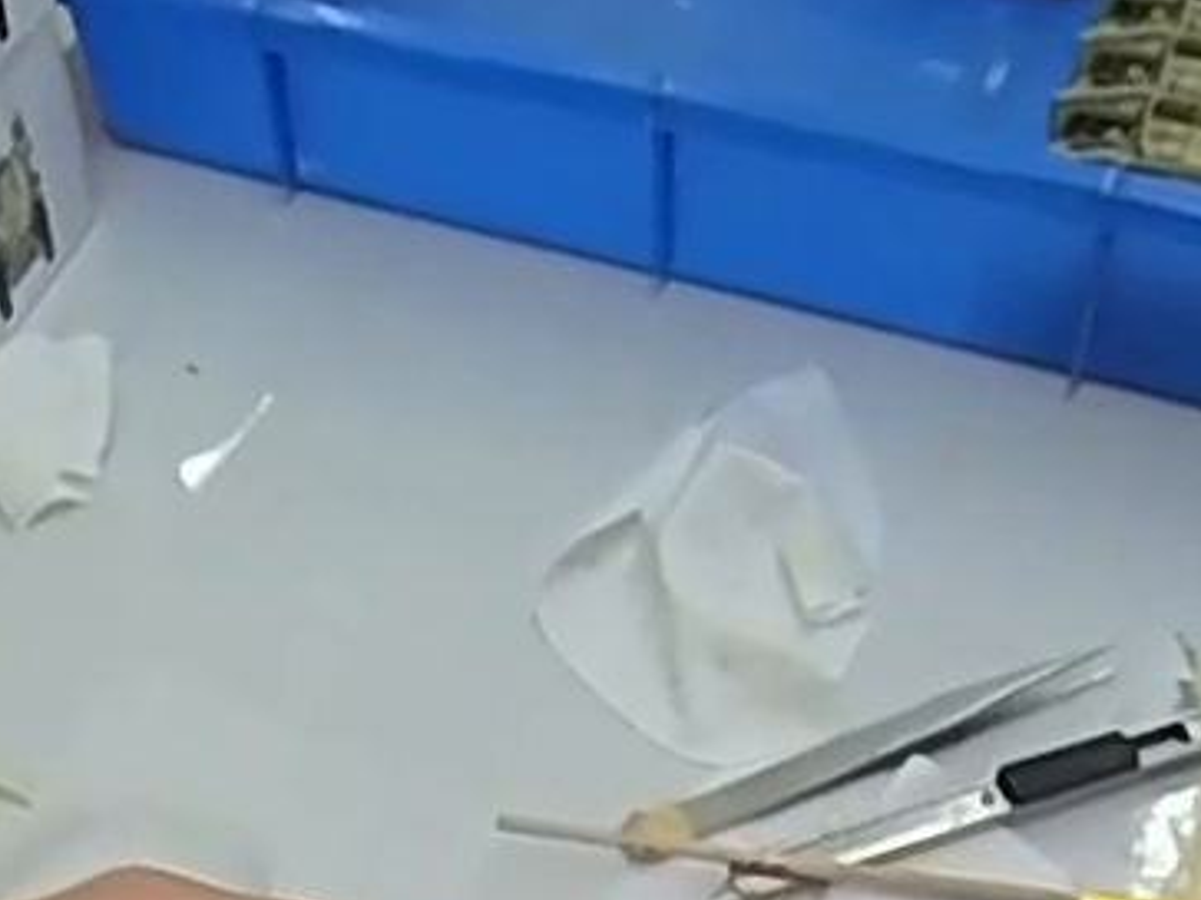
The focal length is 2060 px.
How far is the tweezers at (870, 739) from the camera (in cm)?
47.7
